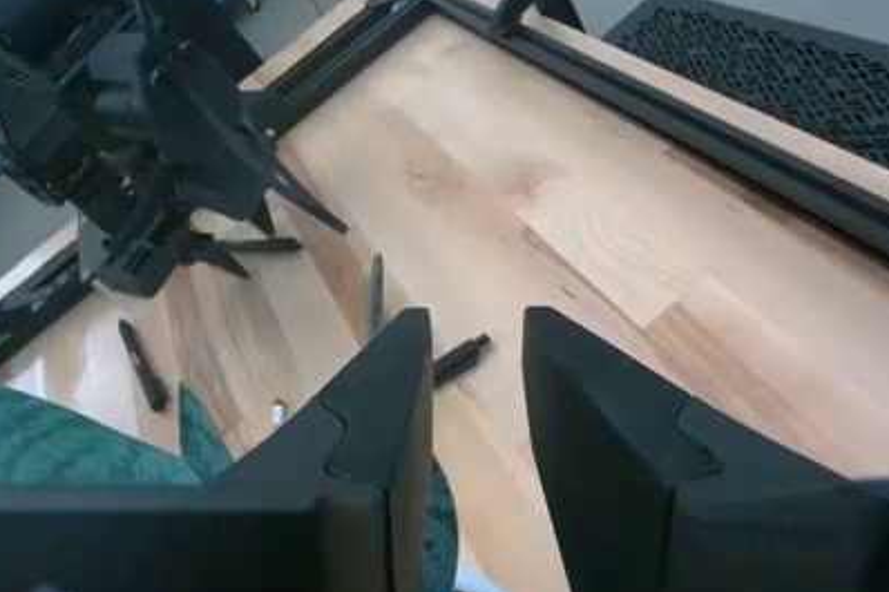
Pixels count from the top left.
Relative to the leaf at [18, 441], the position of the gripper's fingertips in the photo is higher.
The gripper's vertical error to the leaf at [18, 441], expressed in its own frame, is 2.7 in down.
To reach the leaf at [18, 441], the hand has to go left.
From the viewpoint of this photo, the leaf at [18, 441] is 7.5 in away.
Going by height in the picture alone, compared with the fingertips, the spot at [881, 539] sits lower.
